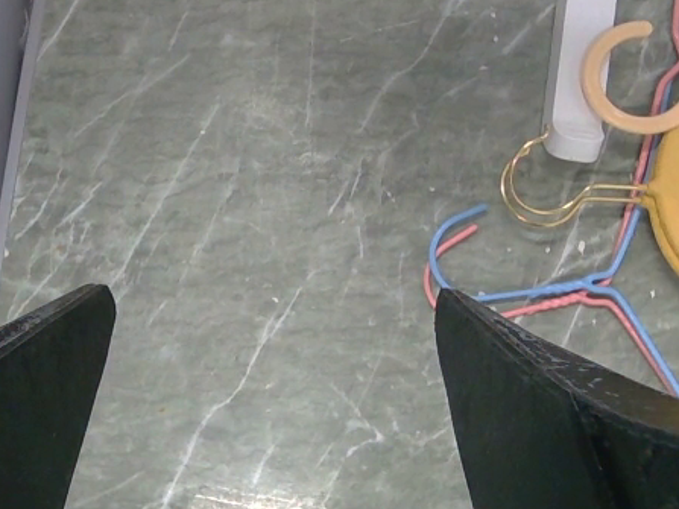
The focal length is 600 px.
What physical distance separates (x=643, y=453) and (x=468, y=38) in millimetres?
352

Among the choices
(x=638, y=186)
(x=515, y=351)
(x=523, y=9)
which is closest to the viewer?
(x=515, y=351)

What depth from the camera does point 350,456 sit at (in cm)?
36.8

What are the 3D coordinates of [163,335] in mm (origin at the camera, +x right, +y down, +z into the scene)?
(-113, 51, 375)

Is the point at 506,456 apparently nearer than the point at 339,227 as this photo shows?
Yes

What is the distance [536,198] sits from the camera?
37.4 centimetres

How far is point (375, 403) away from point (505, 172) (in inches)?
6.29

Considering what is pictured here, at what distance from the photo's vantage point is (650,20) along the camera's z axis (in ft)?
1.240

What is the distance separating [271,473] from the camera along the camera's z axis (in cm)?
36.9

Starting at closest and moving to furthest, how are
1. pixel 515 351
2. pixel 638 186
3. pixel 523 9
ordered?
1. pixel 515 351
2. pixel 638 186
3. pixel 523 9

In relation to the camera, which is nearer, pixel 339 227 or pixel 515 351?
pixel 515 351

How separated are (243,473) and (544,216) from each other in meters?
0.244

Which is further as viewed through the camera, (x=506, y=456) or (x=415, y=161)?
(x=415, y=161)

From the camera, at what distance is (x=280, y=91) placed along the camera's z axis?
382 mm

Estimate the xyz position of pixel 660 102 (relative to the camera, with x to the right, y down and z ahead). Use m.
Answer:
(0.196, -0.093, 0.373)

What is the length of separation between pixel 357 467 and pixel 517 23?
295 mm

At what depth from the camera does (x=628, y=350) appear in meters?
0.368

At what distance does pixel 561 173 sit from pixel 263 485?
26.5 centimetres

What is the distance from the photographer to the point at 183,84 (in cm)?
38.4

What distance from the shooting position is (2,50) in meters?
0.387

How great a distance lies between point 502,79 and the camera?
378mm

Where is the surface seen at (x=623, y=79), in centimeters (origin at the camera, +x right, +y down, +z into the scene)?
(17.6, -10.9, 37.7)
